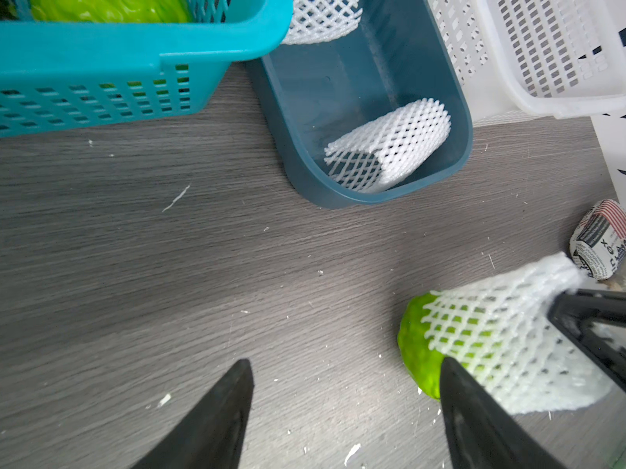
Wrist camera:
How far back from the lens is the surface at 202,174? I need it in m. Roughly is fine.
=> 0.19 m
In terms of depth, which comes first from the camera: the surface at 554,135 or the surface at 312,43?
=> the surface at 312,43
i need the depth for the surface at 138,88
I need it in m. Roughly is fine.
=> 0.14 m
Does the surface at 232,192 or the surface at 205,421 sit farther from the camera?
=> the surface at 232,192
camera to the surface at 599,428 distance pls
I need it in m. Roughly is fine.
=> 0.29 m
